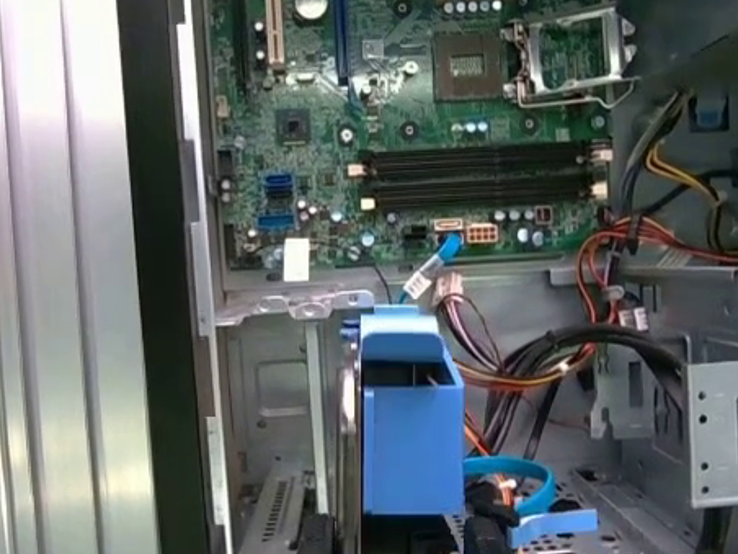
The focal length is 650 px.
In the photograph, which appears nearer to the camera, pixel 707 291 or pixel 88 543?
pixel 707 291

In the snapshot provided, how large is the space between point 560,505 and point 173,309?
26.8cm

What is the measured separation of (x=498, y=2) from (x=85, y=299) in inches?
12.81

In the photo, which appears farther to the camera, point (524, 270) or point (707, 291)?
point (524, 270)

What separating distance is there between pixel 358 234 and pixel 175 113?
0.178 m

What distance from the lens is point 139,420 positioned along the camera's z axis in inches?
16.71

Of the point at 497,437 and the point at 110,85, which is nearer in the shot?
the point at 497,437

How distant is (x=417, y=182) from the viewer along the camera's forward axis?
405 mm

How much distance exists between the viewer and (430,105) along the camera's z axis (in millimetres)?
409

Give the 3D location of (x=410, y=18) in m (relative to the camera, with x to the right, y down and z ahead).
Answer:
(0.026, -0.161, 0.407)

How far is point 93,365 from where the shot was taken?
422mm

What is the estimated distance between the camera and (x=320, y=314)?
0.266 meters

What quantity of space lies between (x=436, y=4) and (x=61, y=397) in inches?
13.86

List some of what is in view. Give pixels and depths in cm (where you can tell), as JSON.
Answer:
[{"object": "motherboard", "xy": [394, 75], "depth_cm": 40.8}, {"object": "disk", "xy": [412, 424], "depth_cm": 13.6}, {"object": "cables", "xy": [557, 358]}]

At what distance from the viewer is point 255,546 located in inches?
12.12

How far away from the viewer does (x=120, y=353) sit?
42.2cm

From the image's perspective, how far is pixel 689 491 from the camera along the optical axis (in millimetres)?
272

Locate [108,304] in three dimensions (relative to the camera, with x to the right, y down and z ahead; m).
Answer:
(-0.171, 0.018, 0.421)
